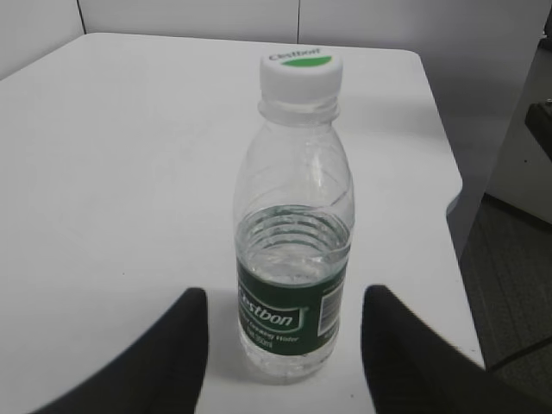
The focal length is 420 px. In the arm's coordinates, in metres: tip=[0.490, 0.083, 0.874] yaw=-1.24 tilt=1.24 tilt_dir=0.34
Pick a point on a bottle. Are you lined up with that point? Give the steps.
Bottle: pixel (292, 259)
Where the gripper would land if it went straight down: below the image
Error right in the image ≈ 0.005 m
Error up in the image ≈ 0.057 m
Image right, in the arm's axes = (cos(yaw), sin(yaw)) = (cos(-1.24), sin(-1.24)) = (0.325, -0.946)
Image up, in the arm's axes = (-sin(yaw), cos(yaw)) = (0.946, 0.325)
Move = error right × image right + error up × image up = 0.005 × (0.325, -0.946) + 0.057 × (0.946, 0.325) = (0.056, 0.014) m
Goal = tip + move = (0.490, 0.083) + (0.056, 0.014) = (0.546, 0.097) m
Length of the move = √(0.056² + 0.014²) = 0.058 m
Lined up (within 0.02 m)? 0.058 ≥ 0.02, so no
